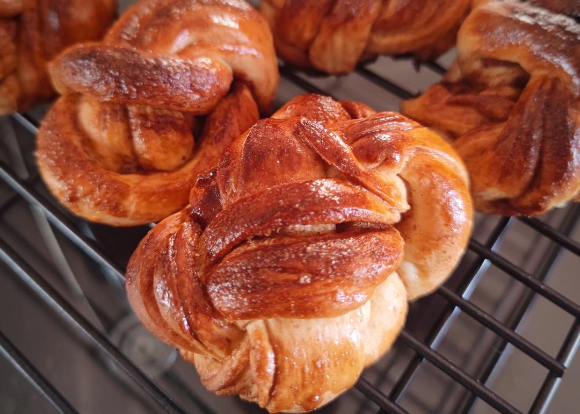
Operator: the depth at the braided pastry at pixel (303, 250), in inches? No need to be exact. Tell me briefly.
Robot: About 8 inches.
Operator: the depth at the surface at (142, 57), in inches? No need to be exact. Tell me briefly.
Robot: About 10 inches.
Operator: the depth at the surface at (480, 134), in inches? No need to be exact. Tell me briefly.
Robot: About 10 inches.
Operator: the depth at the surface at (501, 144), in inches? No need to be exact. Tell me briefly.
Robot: About 10 inches.
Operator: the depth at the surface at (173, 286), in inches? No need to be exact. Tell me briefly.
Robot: About 8 inches.
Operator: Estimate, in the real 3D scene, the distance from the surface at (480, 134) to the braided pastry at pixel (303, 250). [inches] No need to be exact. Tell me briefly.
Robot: About 4 inches.
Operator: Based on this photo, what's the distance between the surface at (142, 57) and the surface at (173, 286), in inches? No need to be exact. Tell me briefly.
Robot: ~3 inches
